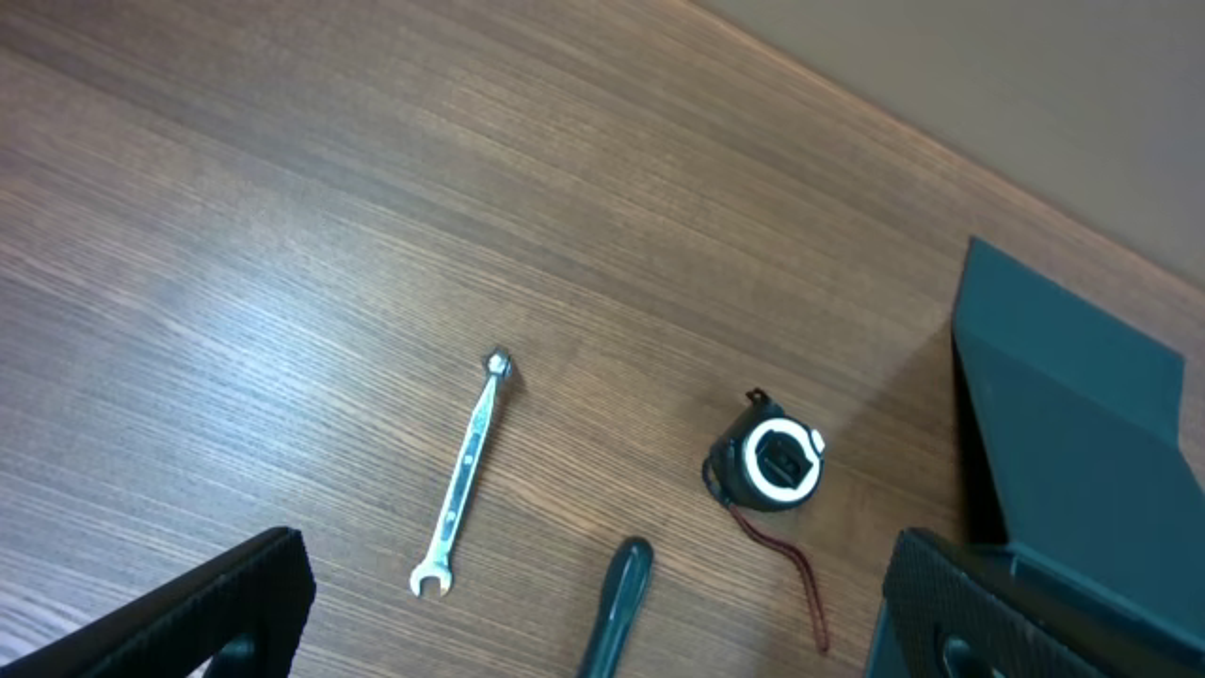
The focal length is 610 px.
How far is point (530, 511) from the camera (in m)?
0.326
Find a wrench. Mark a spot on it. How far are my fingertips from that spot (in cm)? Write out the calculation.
Where the fingertips would meet: pixel (596, 557), depth ≈ 9.5 cm
Wrench: pixel (433, 567), depth ≈ 30.3 cm
Ahead = object depth - fingertip depth = 30.3 - 9.5 = 20.8 cm
Right of the fingertips ≈ -8.3 cm
Down from the fingertips ≈ 7.9 cm
Distance = √(ahead² + right² + down²) = √(20.8² + (-8.3)² + 7.9²) = 23.7 cm
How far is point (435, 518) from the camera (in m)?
0.314
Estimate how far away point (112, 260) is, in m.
0.312
